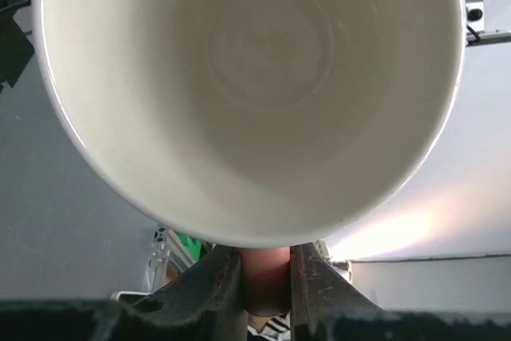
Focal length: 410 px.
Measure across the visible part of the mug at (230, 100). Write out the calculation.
True span ~ 8.0 cm
Endpoints: (51, 100), (453, 100)
Apparent span = 453 - 51 = 402 px
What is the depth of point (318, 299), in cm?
8.0
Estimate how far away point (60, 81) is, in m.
0.080
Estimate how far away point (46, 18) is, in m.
0.078
